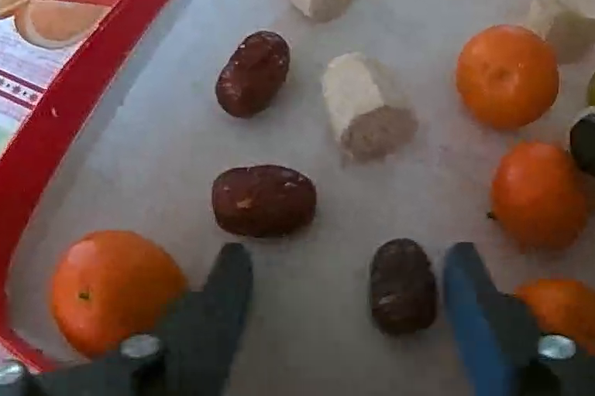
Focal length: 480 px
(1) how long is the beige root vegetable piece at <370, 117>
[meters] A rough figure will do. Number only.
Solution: 0.03
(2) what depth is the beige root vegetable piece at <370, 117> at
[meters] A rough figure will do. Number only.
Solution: 0.14
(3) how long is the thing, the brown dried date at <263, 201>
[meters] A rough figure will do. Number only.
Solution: 0.03
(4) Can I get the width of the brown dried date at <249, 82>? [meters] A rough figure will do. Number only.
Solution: 0.02
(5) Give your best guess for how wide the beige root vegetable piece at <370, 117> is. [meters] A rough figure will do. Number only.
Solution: 0.02
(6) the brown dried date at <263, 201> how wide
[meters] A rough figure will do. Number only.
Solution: 0.02
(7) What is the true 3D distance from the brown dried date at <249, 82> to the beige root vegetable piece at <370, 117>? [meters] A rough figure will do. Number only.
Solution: 0.04
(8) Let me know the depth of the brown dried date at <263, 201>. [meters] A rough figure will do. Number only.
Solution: 0.12
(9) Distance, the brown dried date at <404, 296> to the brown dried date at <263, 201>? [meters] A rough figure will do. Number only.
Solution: 0.04
